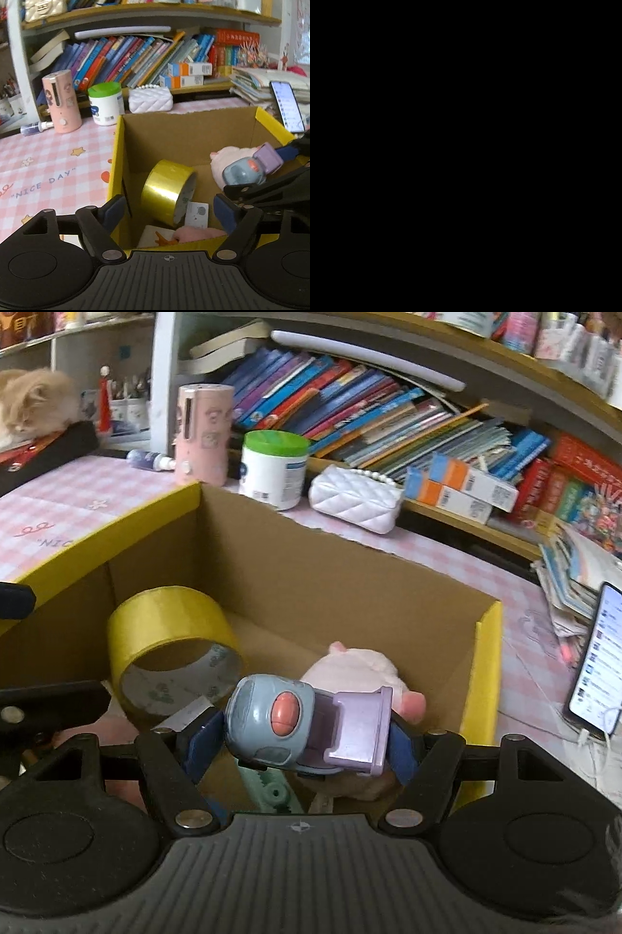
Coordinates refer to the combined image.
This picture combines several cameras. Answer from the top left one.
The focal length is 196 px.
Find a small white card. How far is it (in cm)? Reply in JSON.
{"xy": [197, 215], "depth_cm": 25.3}
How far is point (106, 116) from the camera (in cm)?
48.3
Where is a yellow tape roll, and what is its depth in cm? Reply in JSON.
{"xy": [167, 187], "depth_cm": 21.5}
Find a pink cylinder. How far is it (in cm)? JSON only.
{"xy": [62, 103], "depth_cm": 43.6}
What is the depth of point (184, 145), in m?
0.33
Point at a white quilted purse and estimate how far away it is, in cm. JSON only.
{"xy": [149, 100], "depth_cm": 52.5}
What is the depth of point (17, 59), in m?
0.38
